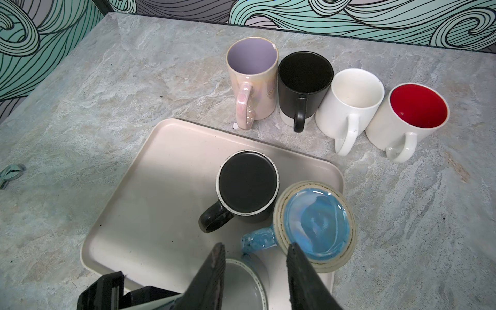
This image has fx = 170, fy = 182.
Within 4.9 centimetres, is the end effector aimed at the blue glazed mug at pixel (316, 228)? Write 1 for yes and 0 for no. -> 0
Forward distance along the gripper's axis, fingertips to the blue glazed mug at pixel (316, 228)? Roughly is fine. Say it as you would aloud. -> six centimetres
